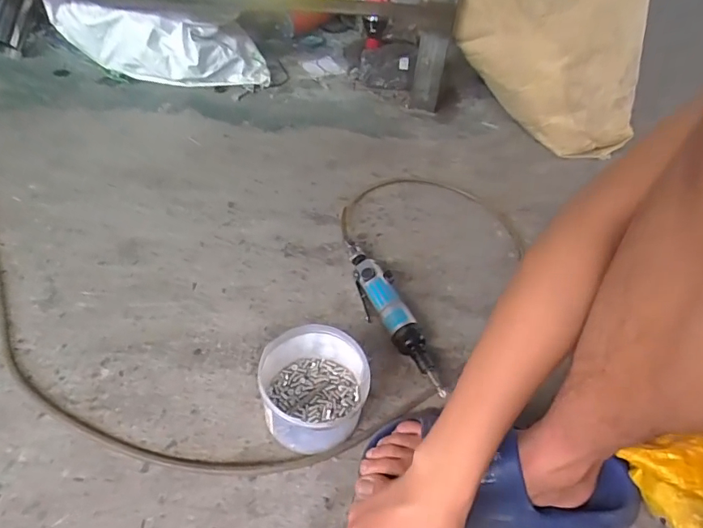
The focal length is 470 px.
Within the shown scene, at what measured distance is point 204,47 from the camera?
95.2 centimetres

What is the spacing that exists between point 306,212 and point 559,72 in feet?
1.79

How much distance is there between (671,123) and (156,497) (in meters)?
0.56

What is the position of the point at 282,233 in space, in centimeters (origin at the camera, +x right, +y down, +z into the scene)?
(-11.0, -4.8, 74.2)

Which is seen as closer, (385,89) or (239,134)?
(239,134)

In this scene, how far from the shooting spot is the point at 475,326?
650 millimetres

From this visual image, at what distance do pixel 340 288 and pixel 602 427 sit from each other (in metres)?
0.40

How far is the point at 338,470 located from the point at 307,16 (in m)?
1.10

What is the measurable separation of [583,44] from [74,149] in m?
0.95

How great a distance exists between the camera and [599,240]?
34.6 centimetres

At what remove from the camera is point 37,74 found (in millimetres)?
1043

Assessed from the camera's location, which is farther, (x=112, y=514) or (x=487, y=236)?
(x=487, y=236)

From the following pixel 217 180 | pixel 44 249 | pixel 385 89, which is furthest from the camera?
pixel 385 89

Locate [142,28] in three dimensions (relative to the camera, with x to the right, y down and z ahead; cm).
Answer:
(-42.7, -48.0, 95.4)

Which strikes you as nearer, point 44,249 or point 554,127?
point 44,249

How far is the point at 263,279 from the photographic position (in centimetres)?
67.7

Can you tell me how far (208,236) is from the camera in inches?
28.88

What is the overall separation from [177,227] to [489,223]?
51.7 cm

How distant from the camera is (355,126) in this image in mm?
1004

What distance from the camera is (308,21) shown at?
1.20 m

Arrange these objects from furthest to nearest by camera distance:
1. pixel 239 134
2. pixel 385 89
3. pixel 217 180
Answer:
pixel 385 89 → pixel 239 134 → pixel 217 180

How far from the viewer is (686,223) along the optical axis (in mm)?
210

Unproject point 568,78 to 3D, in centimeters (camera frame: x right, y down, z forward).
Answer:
(40.5, -34.6, 87.3)
